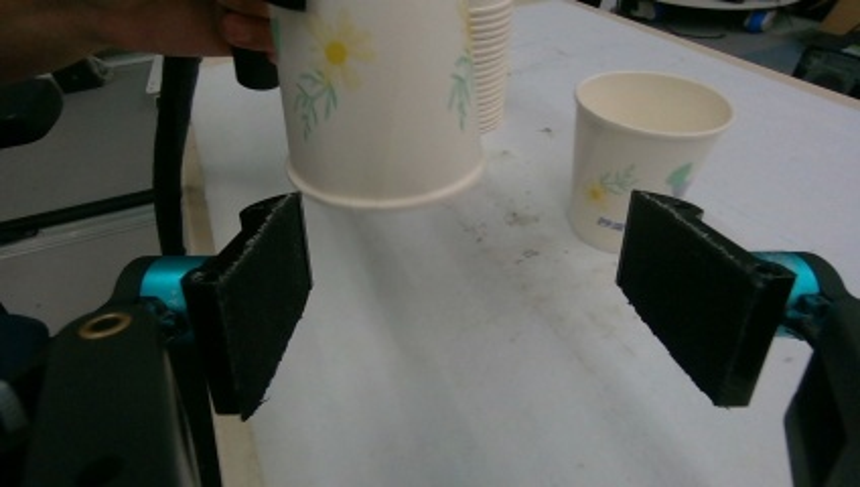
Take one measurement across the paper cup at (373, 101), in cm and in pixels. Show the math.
Physical span ≈ 5.7 cm
Opposite edges: (285, 111), (472, 92)
Apparent span = √((472 − 285)² + (111 − 92)²) = 188 px
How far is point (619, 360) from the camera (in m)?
0.20
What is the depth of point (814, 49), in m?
1.27
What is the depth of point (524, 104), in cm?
39.0
